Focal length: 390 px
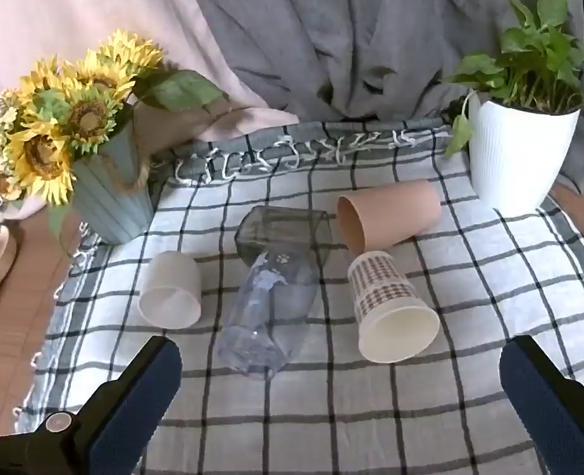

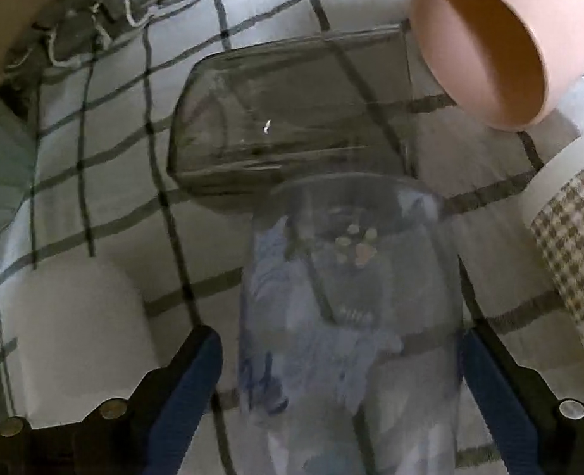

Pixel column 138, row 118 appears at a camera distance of 23 centimetres.
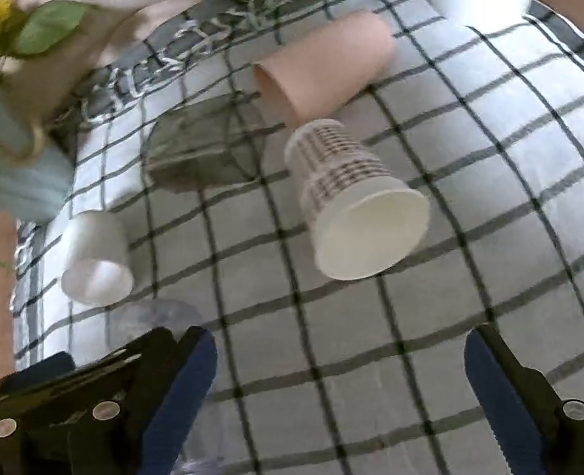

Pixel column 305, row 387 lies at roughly 24 centimetres from the camera.
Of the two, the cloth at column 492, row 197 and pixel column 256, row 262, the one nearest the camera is the cloth at column 492, row 197.
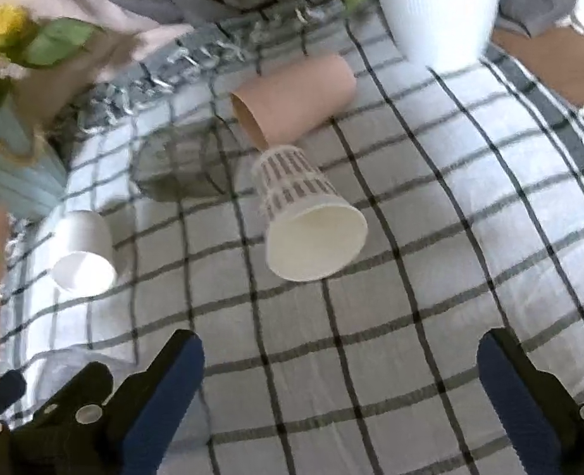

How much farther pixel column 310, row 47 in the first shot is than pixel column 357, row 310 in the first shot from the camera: 15 centimetres.
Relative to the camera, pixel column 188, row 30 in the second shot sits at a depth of 24 centimetres.
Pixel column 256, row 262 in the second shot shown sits 10 centimetres from the camera.
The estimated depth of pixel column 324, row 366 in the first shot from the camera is 35 centimetres.
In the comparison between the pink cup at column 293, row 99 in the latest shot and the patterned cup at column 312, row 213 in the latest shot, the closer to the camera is the patterned cup.
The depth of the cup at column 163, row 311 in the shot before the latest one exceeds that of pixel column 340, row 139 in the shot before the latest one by 6 centimetres.
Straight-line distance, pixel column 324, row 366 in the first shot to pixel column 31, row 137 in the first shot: 37 centimetres.
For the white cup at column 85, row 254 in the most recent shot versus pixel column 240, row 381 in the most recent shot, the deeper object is the white cup at column 85, row 254 in the most recent shot.
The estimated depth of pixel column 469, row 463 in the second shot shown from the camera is 12 centimetres.
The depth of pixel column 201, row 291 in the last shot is 32 centimetres.
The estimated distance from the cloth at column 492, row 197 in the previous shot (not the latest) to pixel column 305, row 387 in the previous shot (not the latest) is 18 centimetres.
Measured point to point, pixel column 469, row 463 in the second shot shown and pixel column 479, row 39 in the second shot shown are 18 centimetres apart.
